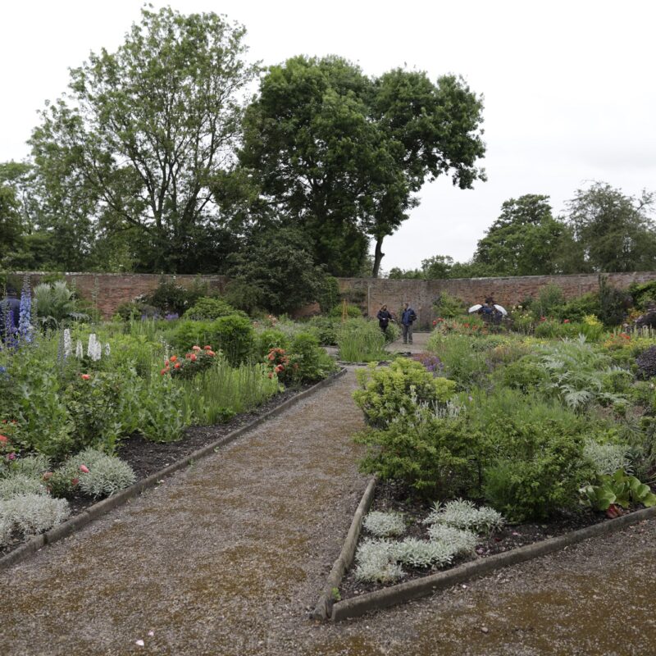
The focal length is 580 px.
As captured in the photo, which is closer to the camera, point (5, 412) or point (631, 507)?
point (631, 507)

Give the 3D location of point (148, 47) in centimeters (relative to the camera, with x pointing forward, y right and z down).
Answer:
(2212, -687, -1074)

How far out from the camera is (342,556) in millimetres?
3350

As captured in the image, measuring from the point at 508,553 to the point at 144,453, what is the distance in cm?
349

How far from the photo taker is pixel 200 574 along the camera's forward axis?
331cm

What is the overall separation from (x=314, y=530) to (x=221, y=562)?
0.72 m

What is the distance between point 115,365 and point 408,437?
4.21m

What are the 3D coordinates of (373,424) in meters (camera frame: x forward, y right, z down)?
(6.48, 0.51, 1.08)

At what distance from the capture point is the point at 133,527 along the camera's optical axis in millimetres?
3979

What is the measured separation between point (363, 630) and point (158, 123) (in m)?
22.8

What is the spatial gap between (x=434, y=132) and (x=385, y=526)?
79.4ft

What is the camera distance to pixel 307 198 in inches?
1037

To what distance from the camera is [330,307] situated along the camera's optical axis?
75.5 feet

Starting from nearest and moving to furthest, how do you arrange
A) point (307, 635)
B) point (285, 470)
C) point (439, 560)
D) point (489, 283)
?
point (307, 635), point (439, 560), point (285, 470), point (489, 283)

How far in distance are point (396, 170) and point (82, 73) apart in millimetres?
13028

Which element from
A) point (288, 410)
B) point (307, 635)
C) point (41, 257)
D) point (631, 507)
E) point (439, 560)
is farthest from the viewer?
point (41, 257)

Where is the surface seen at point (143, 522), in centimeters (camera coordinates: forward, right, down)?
(406, -130, 137)

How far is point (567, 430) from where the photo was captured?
4082mm

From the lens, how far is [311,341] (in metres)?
10.1

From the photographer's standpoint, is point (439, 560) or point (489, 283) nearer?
point (439, 560)

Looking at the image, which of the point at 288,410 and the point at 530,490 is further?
the point at 288,410

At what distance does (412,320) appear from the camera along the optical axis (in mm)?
17188

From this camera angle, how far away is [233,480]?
501 centimetres
